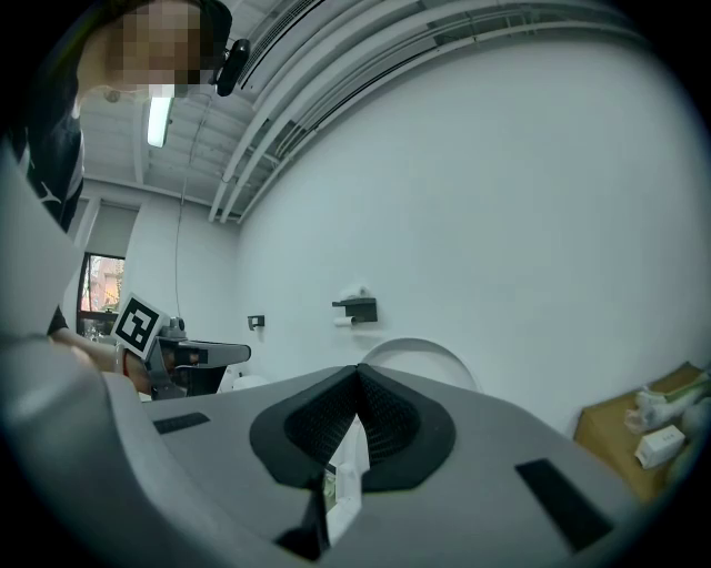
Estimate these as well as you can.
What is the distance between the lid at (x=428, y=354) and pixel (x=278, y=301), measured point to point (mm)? My estimate is 1123 mm.
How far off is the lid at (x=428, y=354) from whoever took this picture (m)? Roughly 0.364 m.
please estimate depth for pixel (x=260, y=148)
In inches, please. Looks like 44.6 in.
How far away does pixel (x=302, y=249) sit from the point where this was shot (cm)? Around 105.6 cm.
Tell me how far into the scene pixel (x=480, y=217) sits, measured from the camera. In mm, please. Depth: 459 mm.
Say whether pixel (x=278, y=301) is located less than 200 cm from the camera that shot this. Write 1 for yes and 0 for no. 1
